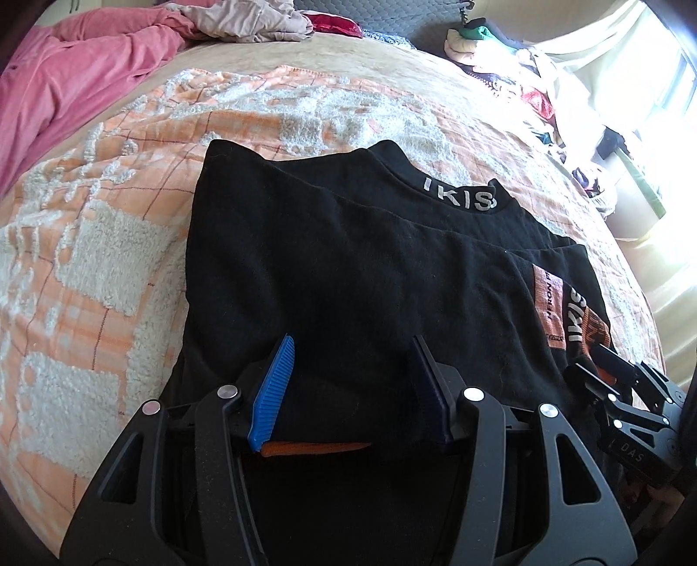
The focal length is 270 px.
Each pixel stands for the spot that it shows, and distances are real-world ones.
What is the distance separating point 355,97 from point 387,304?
1.101 ft

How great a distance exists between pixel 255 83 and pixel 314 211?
298 mm

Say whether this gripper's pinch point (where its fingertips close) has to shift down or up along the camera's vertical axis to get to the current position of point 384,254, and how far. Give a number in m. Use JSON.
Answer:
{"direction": "up", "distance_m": 0.047}

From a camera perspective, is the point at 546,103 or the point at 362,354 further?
the point at 546,103

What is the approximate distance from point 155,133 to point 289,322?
0.227 m

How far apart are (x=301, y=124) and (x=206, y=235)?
0.170 metres

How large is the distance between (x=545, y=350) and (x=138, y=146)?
36.8 cm

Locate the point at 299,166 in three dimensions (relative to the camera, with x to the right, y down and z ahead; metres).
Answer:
(-0.034, -0.079, 0.178)

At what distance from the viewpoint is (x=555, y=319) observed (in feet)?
0.531

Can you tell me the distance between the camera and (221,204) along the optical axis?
0.126 m

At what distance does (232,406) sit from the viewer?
0.068 meters

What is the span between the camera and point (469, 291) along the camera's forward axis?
14.7cm

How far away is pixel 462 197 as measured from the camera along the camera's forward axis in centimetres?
21.2

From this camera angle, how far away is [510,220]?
8.84 inches

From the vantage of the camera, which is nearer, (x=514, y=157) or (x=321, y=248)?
(x=321, y=248)

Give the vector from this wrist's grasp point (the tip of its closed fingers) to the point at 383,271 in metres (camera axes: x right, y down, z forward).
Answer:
(0.018, -0.038, 0.004)

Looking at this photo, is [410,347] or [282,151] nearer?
[410,347]

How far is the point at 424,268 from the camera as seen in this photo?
146mm

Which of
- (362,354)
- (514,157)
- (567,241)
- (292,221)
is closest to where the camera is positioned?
(362,354)

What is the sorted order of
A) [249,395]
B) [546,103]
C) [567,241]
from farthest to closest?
1. [546,103]
2. [567,241]
3. [249,395]

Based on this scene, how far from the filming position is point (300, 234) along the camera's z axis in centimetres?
13.3

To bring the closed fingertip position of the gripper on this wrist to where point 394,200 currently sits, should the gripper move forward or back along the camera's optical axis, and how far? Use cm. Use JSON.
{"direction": "forward", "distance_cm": 5.5}

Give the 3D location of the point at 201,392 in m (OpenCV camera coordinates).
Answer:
(-0.059, 0.047, 0.089)

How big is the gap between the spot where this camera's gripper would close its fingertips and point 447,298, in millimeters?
61

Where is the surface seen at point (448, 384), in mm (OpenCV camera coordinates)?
(34, 36, 81)

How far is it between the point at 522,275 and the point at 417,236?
9.3 centimetres

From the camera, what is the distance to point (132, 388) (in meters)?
0.092
